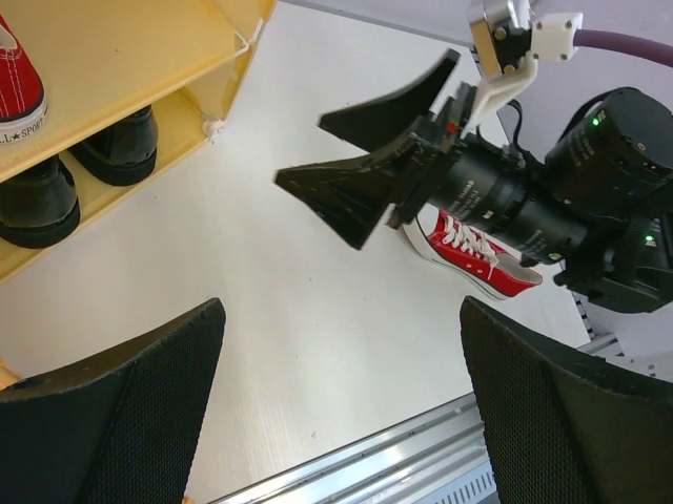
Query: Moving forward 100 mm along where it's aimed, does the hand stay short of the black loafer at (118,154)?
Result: Yes
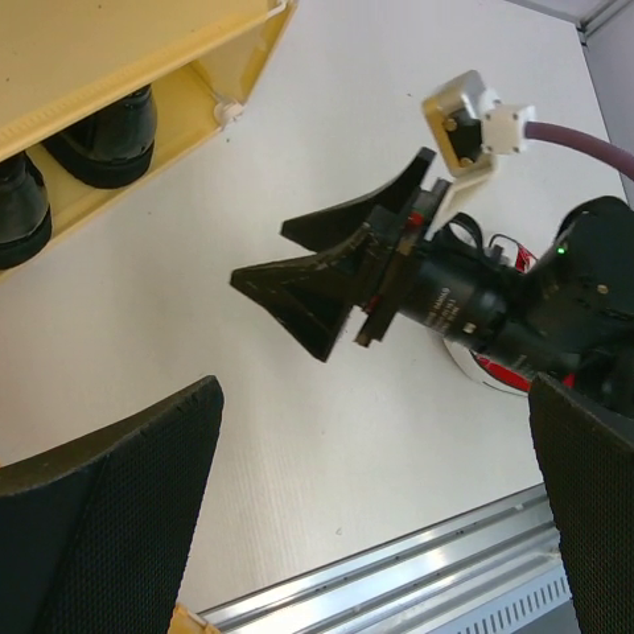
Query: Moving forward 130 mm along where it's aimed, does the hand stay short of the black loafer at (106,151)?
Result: Yes
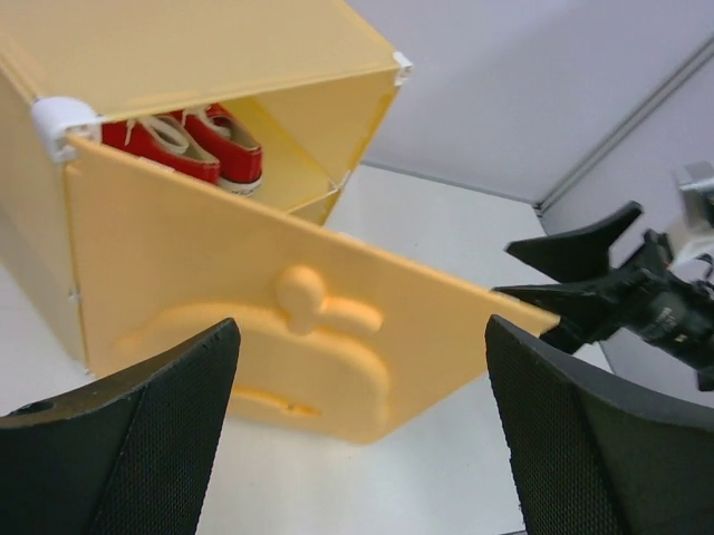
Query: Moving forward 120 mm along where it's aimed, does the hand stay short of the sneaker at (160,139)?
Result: Yes
